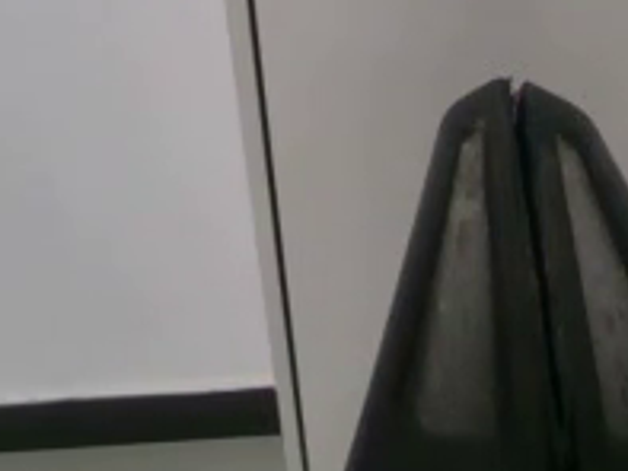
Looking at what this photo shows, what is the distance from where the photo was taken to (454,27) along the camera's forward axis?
0.47 m

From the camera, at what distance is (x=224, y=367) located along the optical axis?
1.08 meters

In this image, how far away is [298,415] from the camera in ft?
2.13

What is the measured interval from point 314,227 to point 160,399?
596mm

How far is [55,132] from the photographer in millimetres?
876

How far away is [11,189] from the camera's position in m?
0.92

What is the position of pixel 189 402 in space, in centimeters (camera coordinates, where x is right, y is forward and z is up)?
(-12.4, 110.2, -16.8)

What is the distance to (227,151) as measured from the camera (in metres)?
0.88

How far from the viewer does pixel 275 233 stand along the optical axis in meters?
0.54

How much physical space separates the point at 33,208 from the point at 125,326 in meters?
0.16

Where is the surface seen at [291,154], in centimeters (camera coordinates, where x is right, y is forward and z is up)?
(-1.0, 51.0, 4.0)

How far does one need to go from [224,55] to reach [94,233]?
226 mm

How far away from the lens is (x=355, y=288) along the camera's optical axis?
580 millimetres

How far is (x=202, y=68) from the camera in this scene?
32.64 inches

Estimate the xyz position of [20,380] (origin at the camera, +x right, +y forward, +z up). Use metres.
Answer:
(-0.285, 1.081, -0.140)
